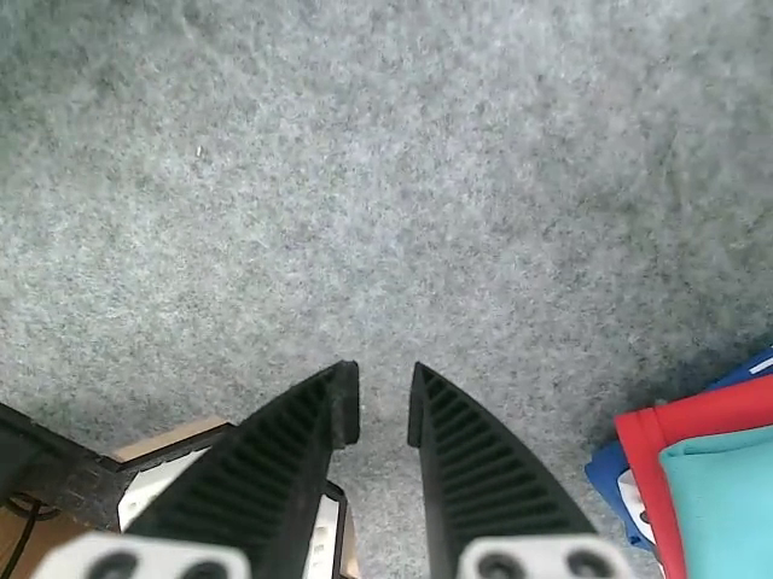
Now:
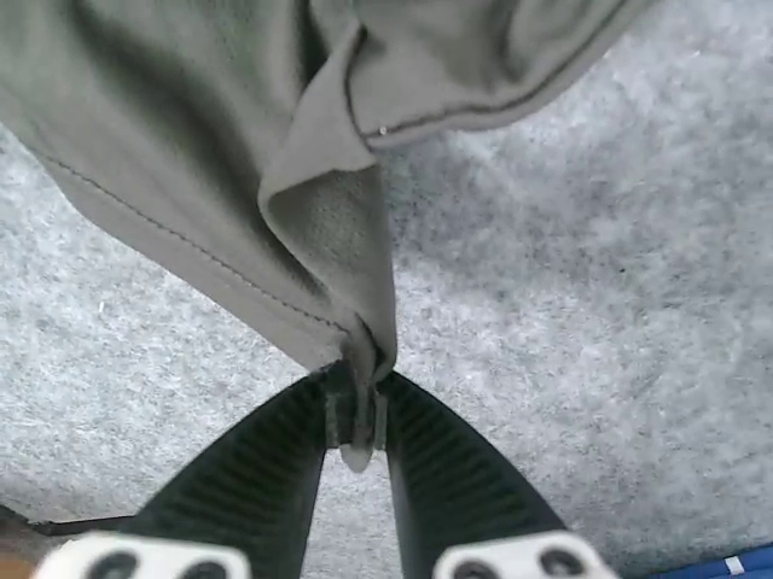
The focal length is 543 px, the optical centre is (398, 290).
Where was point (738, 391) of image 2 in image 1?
[740, 145]
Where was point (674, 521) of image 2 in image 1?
[718, 315]
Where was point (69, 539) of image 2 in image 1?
[137, 475]
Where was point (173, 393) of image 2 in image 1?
[256, 247]
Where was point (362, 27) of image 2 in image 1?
out of view
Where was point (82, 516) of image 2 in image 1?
[153, 437]
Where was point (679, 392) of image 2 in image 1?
[693, 155]
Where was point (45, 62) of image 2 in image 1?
out of view
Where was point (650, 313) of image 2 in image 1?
[656, 75]
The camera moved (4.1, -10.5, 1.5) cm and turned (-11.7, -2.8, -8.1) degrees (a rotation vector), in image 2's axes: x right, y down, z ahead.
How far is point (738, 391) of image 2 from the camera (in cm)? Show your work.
Same point in image 1: (740, 145)
Lens distortion: small
Without the rotation = (740, 145) rotated by (11.7, 2.8, 8.1) degrees = (832, 69)
Shift in y = 69 − 391 = -322 px
Pixels from centre = 69 − 290 = -221 px
Depth = (focal length × move down − pixels from centre × move ahead) ÷ shift = (543 × (-10.5) − (-221) × 1.5) ÷ (-322) = (-5701.5 − (-331.5)) ÷ (-322) = -5370 ÷ (-322) = 16.7 cm
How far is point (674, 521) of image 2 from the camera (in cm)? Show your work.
Same point in image 1: (718, 315)
Lens distortion: small
Without the rotation = (718, 315) rotated by (11.7, 2.8, 8.1) degrees = (757, 251)
Shift in y = 251 − 521 = -270 px
Pixels from centre = 251 − 290 = -39 px
Depth = (focal length × move down − pixels from centre × move ahead) ÷ shift = (543 × (-10.5) − (-39) × 1.5) ÷ (-270) = (-5701.5 − (-58.5)) ÷ (-270) = -5643 ÷ (-270) = 20.9 cm
